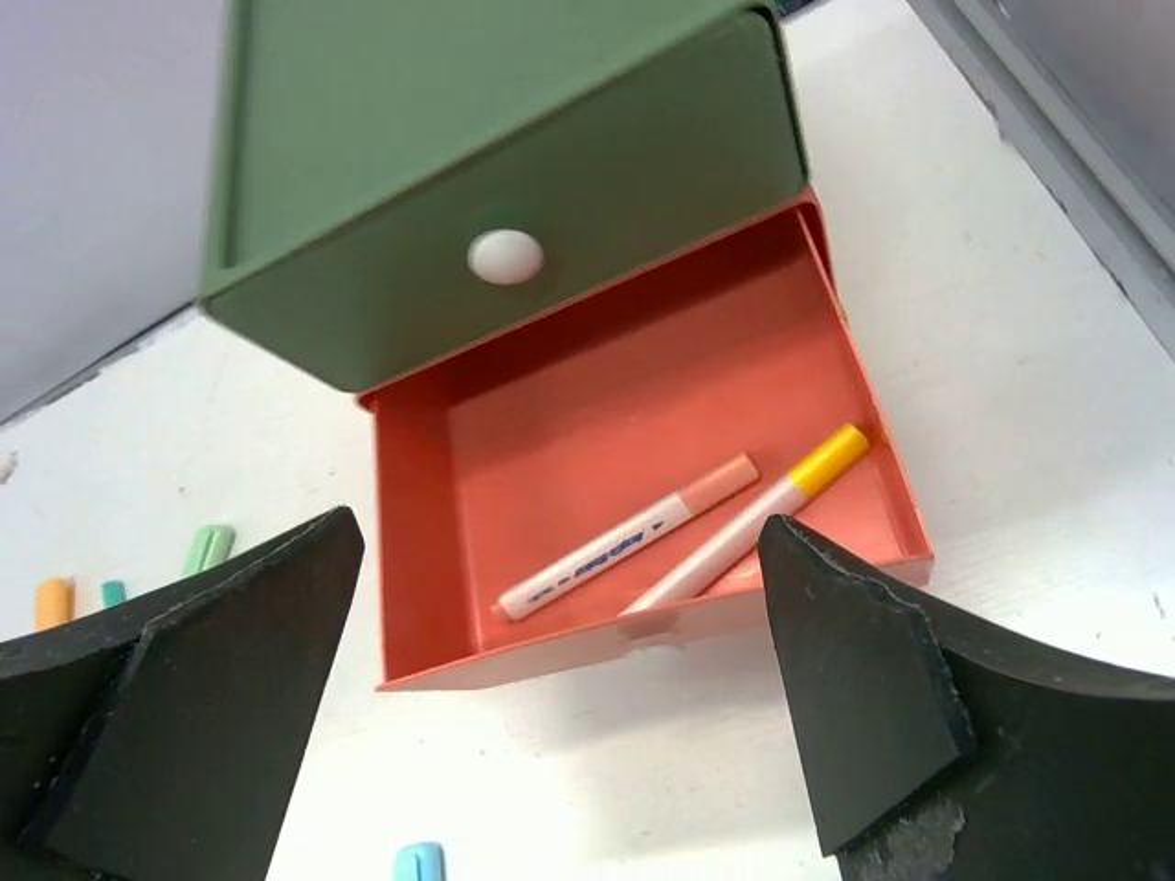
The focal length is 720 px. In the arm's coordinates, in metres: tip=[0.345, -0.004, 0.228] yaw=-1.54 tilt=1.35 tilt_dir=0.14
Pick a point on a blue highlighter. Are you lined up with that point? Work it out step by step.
Blue highlighter: pixel (417, 854)
Where the gripper would land, going straight down: (681, 610)
Gap right in the picture ≈ -0.181 m
Gap up in the picture ≈ -0.078 m
Picture right, in the arm's axes = (cos(yaw), sin(yaw)) = (cos(-1.54), sin(-1.54)) = (0.031, -1.000)
Picture up, in the arm's axes = (-sin(yaw), cos(yaw)) = (1.000, 0.031)
Move = gap right × picture right + gap up × picture up = -0.181 × (0.031, -1.000) + (-0.078) × (1.000, 0.031) = (-0.084, 0.179) m
Goal = tip + move = (0.345, -0.004) + (-0.084, 0.179) = (0.261, 0.175) m
Length of the move = √((-0.084)² + 0.179²) = 0.198 m
Lined up (within 0.02 m)? 0.198 ≥ 0.02, so no
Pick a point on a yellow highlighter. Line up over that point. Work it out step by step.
Yellow highlighter: pixel (838, 454)
Where the gripper would land, going straight down: (681, 610)
Gap right in the picture ≈ 0.047 m
Gap up in the picture ≈ 0.061 m
Picture right, in the arm's axes = (cos(yaw), sin(yaw)) = (cos(-1.54), sin(-1.54)) = (0.031, -1.000)
Picture up, in the arm's axes = (-sin(yaw), cos(yaw)) = (1.000, 0.031)
Move = gap right × picture right + gap up × picture up = 0.047 × (0.031, -1.000) + 0.061 × (1.000, 0.031) = (0.062, -0.045) m
Goal = tip + move = (0.345, -0.004) + (0.062, -0.045) = (0.407, -0.049) m
Length of the move = √(0.062² + (-0.045)²) = 0.077 m
Lined up before the move (within 0.02 m)? 0.077 ≥ 0.02, so no
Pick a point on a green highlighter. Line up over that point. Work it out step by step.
Green highlighter: pixel (206, 540)
Where the gripper would land, going straight down: (681, 610)
Gap right in the picture ≈ -0.373 m
Gap up in the picture ≈ 0.104 m
Picture right, in the arm's axes = (cos(yaw), sin(yaw)) = (cos(-1.54), sin(-1.54)) = (0.031, -1.000)
Picture up, in the arm's axes = (-sin(yaw), cos(yaw)) = (1.000, 0.031)
Move = gap right × picture right + gap up × picture up = -0.373 × (0.031, -1.000) + 0.104 × (1.000, 0.031) = (0.092, 0.376) m
Goal = tip + move = (0.345, -0.004) + (0.092, 0.376) = (0.437, 0.372) m
Length of the move = √(0.092² + 0.376²) = 0.387 m
Lined up before the move (within 0.02 m)? 0.387 ≥ 0.02, so no
